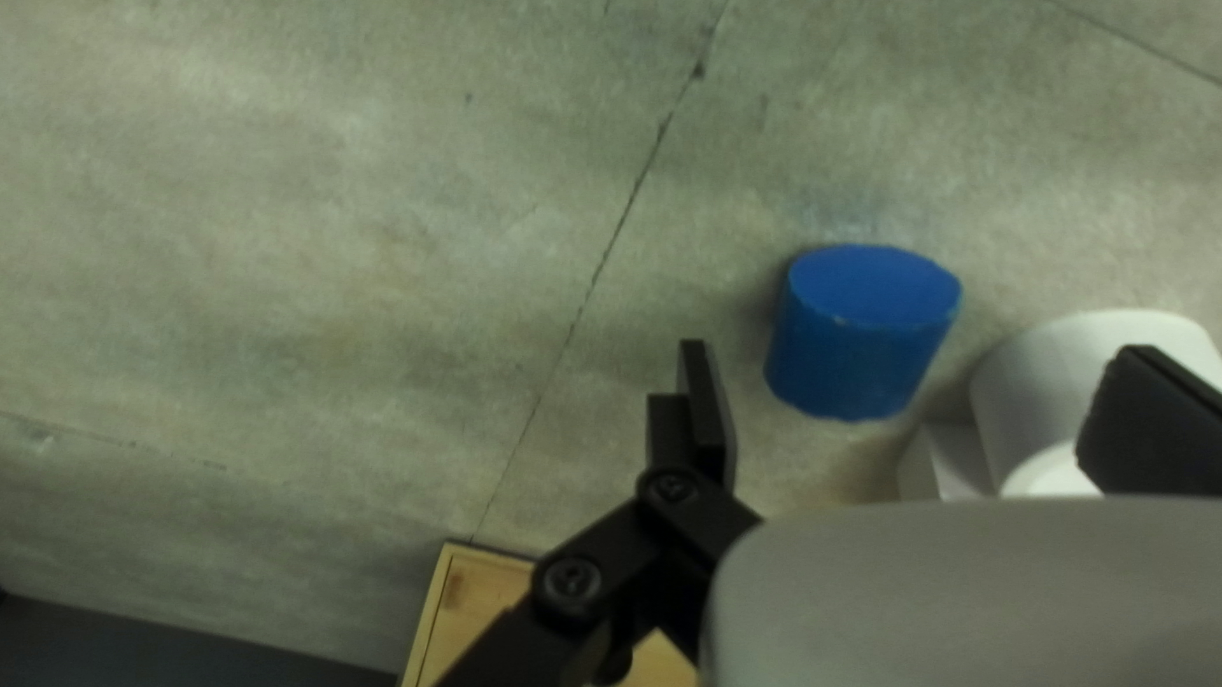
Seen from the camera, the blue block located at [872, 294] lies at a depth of 173 mm.
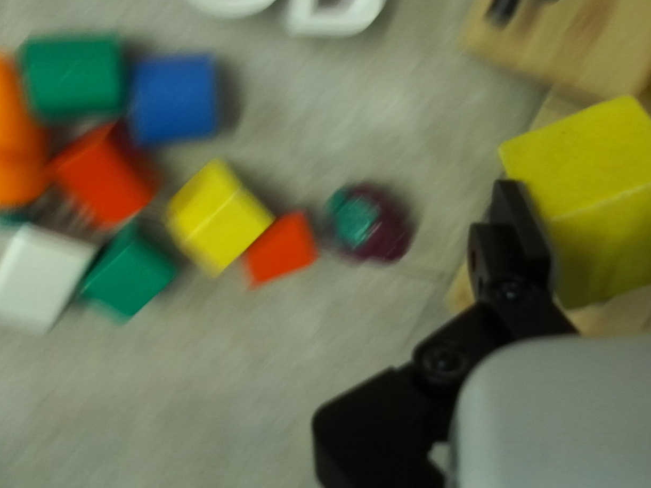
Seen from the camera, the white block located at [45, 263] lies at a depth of 304 mm.
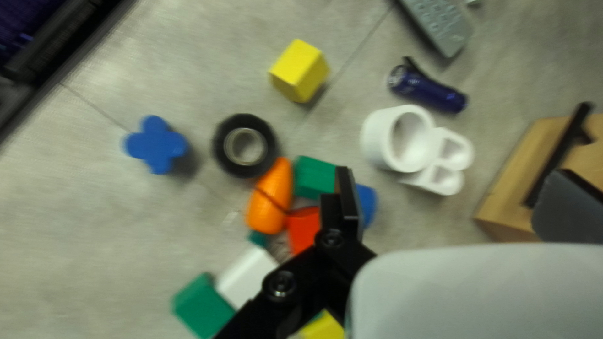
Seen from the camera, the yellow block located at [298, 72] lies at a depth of 286 mm.
